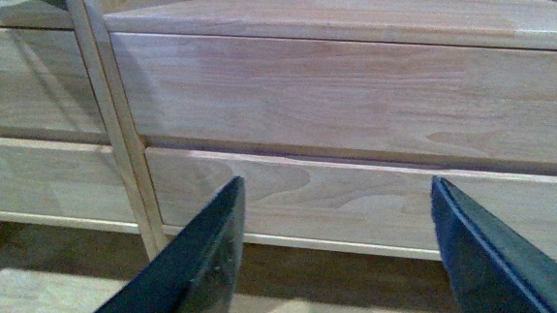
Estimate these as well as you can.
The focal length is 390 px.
Q: What side-to-side motion aligns the claw with the drawer fronts at [362, 95]?
A: Right: 5.0 centimeters.
Q: How far forward along the gripper's pointing direction does the drawer fronts at [362, 95] sit relative to the gripper's fingertips?
A: 27.0 centimeters.
